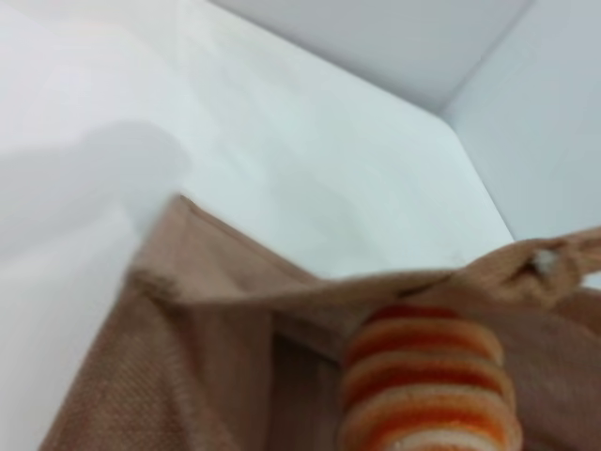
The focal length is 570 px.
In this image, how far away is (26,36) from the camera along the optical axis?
1.540 ft

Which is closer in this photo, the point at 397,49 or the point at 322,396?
the point at 322,396

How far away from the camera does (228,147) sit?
1.708 ft

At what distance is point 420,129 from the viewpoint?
0.821 meters

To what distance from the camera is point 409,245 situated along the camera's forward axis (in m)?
0.582

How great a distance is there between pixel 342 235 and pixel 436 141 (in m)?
0.358

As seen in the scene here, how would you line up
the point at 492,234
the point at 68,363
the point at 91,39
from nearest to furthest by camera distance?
1. the point at 68,363
2. the point at 91,39
3. the point at 492,234

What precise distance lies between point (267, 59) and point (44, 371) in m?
0.489

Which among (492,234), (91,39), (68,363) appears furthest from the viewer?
(492,234)

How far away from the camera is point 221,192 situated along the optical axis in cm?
47.1

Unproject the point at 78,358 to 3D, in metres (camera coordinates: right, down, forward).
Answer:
(-0.124, 0.071, 0.311)

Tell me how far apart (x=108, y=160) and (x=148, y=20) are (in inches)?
9.47

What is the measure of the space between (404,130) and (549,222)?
0.223m

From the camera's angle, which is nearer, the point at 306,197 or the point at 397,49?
the point at 306,197

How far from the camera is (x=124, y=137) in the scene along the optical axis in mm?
450

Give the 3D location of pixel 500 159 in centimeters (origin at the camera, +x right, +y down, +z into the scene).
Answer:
(27.0, -9.4, 79.9)

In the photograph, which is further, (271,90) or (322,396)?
(271,90)

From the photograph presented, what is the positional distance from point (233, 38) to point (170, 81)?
16.8 cm

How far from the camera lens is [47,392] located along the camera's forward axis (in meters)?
0.291

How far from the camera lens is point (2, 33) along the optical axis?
1.493 feet

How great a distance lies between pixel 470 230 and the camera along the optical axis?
0.684 meters

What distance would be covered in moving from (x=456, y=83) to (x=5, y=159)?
2.289 ft

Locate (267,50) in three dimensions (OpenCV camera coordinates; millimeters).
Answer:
(-49, -219, 709)
